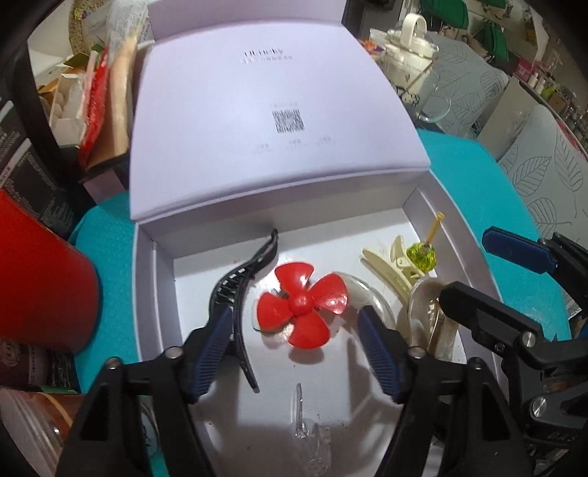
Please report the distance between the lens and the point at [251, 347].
Looks like 13.9 centimetres.
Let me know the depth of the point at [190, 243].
The camera is 15.1 centimetres from the point at [190, 243].
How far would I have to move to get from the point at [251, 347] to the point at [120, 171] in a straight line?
Looks like 20.0 centimetres.
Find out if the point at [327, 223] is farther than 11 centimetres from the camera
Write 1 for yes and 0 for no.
1
